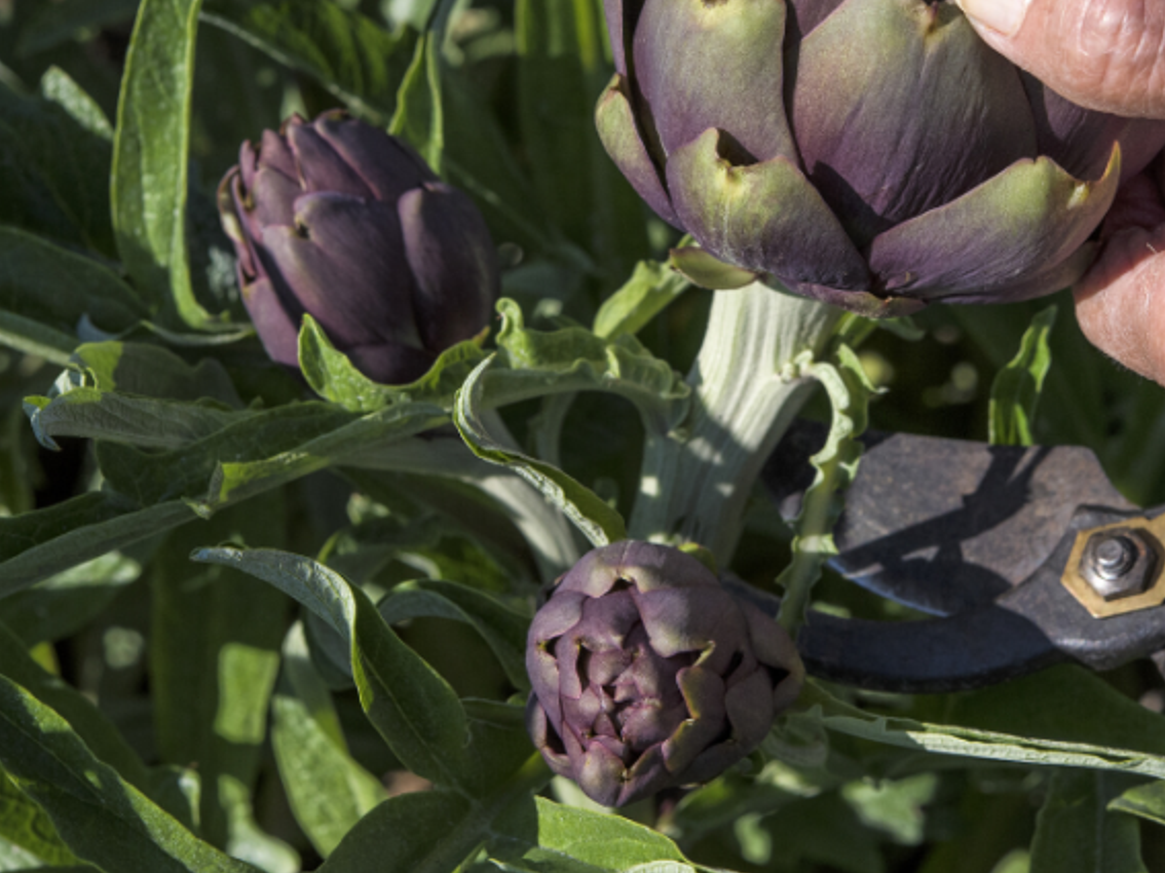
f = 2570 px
Query: What's the metal blade at <944, 514>'s width? A rough figure will do.
Result: approximately 28 mm
Query: Need the closer of the large purple artichoke at <863, 15> and the metal blade at <944, 514> to the camera.
Result: the large purple artichoke
